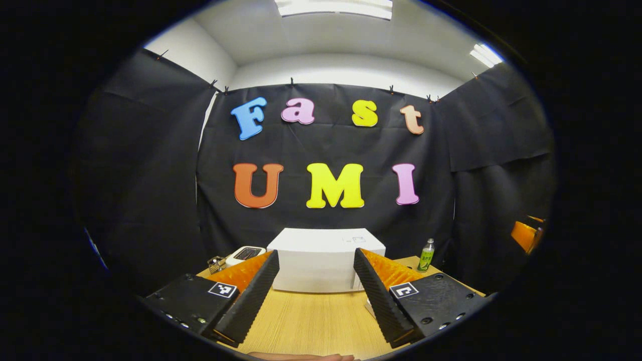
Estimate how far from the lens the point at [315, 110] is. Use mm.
~963 mm
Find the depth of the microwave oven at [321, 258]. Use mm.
~462 mm
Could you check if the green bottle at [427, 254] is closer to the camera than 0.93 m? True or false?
true
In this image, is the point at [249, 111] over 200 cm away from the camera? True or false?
false
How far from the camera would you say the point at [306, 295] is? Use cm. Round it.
~46 cm
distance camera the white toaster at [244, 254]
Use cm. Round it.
~52 cm
